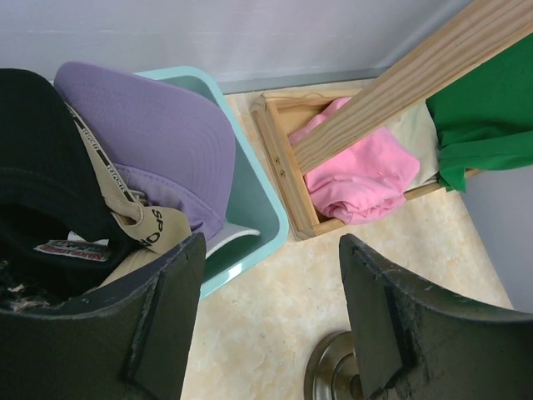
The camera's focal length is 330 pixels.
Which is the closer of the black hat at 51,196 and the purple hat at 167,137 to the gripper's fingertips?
the purple hat
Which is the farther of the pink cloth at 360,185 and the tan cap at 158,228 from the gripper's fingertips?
the pink cloth
